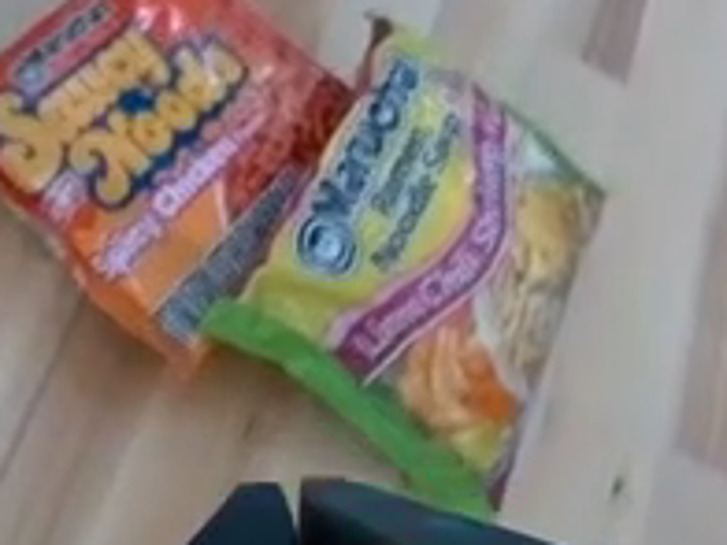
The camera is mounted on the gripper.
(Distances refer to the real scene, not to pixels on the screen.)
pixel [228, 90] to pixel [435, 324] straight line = 101 mm
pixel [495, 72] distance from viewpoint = 508 mm
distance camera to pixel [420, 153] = 401 mm
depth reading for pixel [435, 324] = 383 mm
